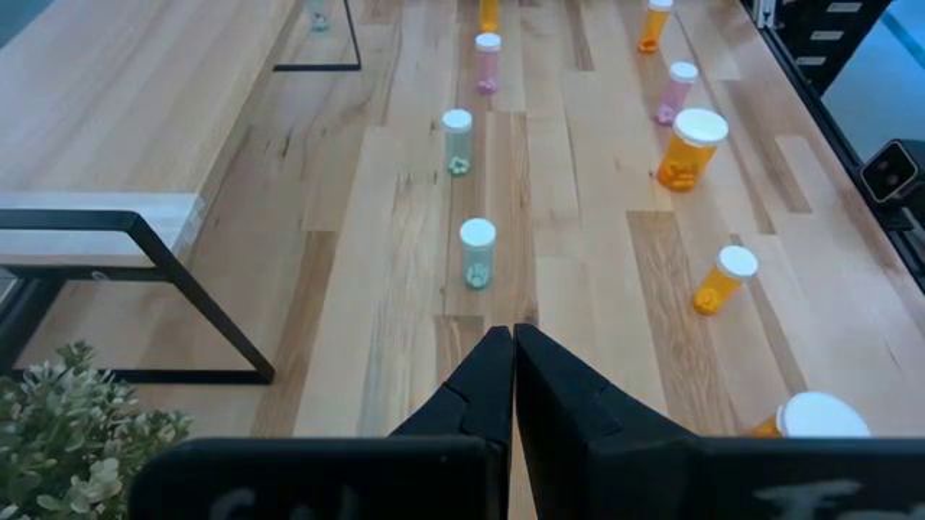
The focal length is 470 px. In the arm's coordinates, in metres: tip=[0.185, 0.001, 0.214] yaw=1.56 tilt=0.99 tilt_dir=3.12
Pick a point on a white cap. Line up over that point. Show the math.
White cap: at (814, 416)
Spot straight below the gripper: (482, 514)
Offset right in the image ≈ 0.189 m
Offset up in the image ≈ 0.039 m
Image right, in the arm's axes = (cos(yaw), sin(yaw)) = (cos(1.56), sin(1.56)) = (0.011, 1.000)
Image up, in the arm's axes = (-sin(yaw), cos(yaw)) = (-1.000, 0.011)
Move = offset right × image right + offset up × image up = 0.189 × (0.011, 1.000) + 0.039 × (-1.000, 0.011) = (-0.037, 0.189) m
Target = tip + move = (0.185, 0.001) + (-0.037, 0.189) = (0.148, 0.190) m
Distance to move = √((-0.037)² + 0.189²) = 0.193 m
Lined up before the move (within 0.02 m)? 0.193 ≥ 0.02, so no
